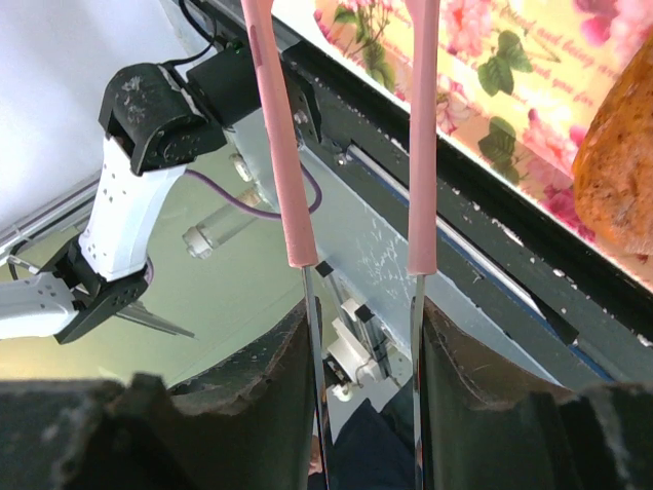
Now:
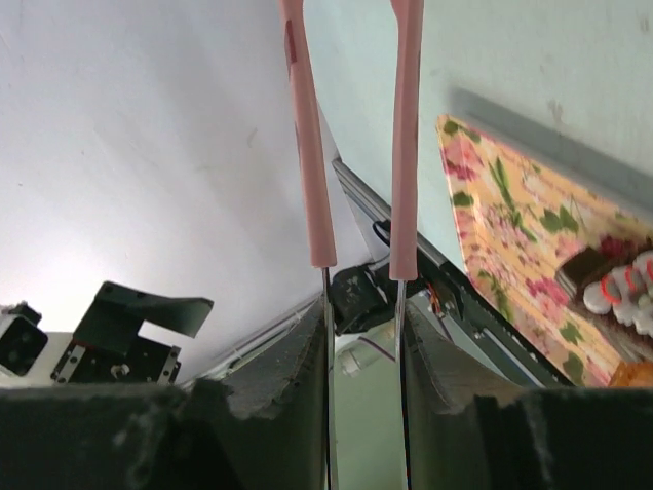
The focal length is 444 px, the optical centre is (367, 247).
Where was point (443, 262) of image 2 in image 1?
[290, 45]
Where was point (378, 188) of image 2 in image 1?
out of view
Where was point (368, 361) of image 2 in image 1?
[224, 236]
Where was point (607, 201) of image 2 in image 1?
out of view
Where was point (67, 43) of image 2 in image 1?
out of view
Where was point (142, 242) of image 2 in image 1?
out of view
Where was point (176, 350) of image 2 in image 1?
out of view
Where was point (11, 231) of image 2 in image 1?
out of view
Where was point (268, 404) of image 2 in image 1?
on the gripper
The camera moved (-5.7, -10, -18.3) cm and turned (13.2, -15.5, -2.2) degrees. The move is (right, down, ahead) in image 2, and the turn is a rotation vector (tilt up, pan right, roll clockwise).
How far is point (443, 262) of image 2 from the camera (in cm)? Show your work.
Match in image 1: (290, 45)
Lens distortion: small
Without the rotation = (290, 45) rotated by (-13.2, 15.5, 2.2) degrees = (418, 160)
Shift in y = 160 - 262 = -102 px
Pixels from centre = 160 - 247 = -87 px
Depth = (focal length * move down - pixels from centre * move ahead) / shift = (444 * (-10) - (-87) * (-18.3)) / (-102) = (-4440 - 1592.1) / (-102) = -6032.1 / (-102) = 59.1 cm
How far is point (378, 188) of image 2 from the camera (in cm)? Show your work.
Match in image 1: out of view, so can't triangulate
Depth ~ 66.2 cm
